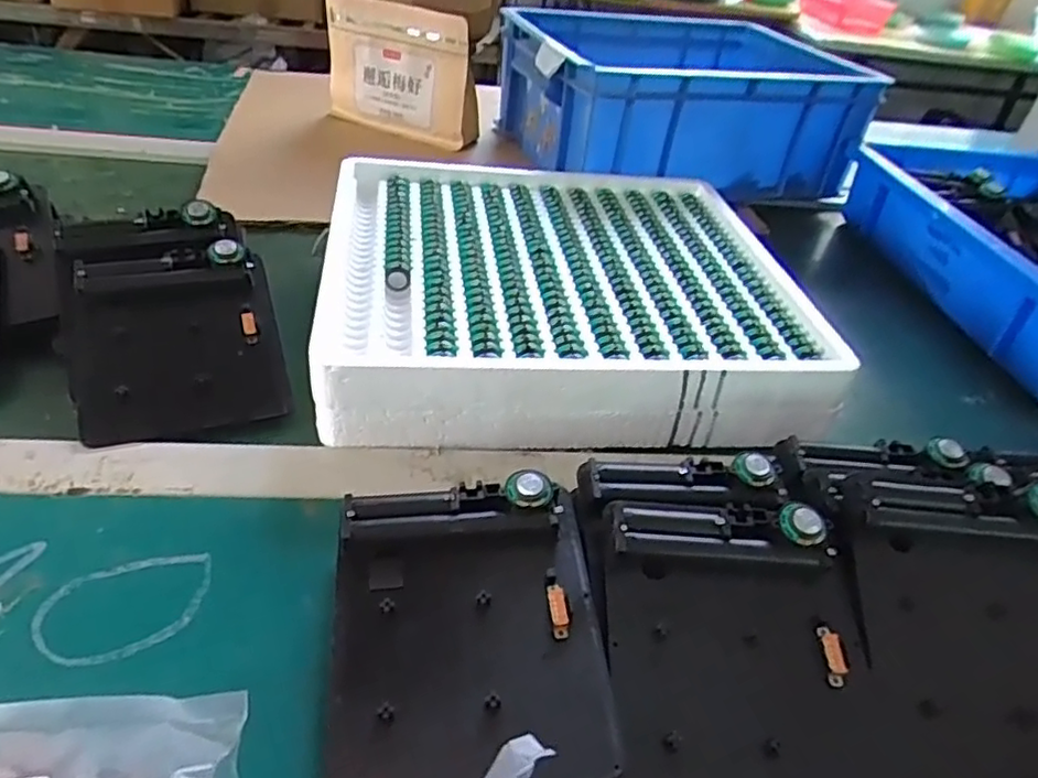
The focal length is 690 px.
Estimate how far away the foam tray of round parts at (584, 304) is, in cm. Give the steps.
Opposite edges: (307, 349), (861, 363)
Real size ≈ 40.7 cm
Size in the image = sqrt((861 - 307)^2 + (363 - 349)^2) = 554 px
Depth = focal length * real size / size in the image = 690 * 40.7 / 554 = 50.7 cm
